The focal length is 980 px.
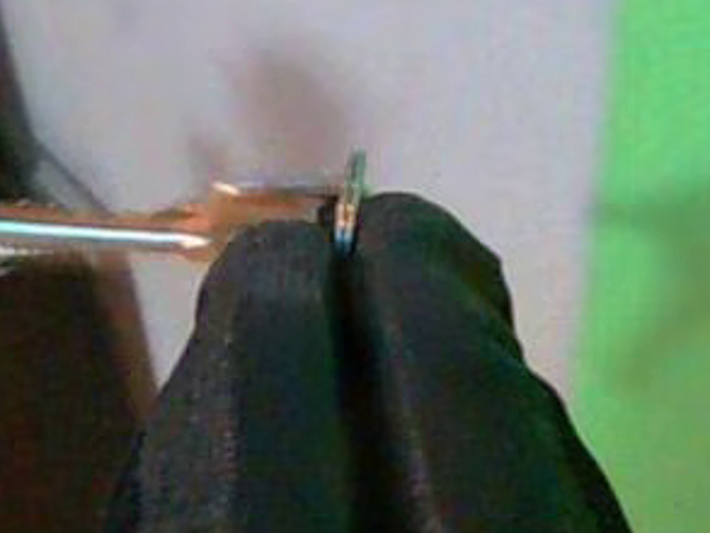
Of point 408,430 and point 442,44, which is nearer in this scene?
point 408,430

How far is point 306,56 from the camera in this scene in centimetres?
27.9

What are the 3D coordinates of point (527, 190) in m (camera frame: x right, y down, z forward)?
(0.037, -0.017, 0.218)

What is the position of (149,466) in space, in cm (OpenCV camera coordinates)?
(-1.4, 1.3, 6.6)

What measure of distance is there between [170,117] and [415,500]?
345 millimetres

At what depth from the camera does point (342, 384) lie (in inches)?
2.87

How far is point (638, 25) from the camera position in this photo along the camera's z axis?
174 millimetres

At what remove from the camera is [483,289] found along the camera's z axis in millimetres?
85

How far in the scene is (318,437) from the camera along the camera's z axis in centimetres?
6.5

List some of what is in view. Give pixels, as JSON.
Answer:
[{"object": "silver key", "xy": [136, 224]}]

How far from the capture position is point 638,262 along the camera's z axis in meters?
0.20

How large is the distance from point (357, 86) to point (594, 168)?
8.4cm

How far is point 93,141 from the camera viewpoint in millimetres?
492

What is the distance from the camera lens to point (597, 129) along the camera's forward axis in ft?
0.63

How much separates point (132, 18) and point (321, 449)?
35.2 centimetres

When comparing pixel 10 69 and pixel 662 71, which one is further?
pixel 10 69

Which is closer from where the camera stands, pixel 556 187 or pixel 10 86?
pixel 556 187
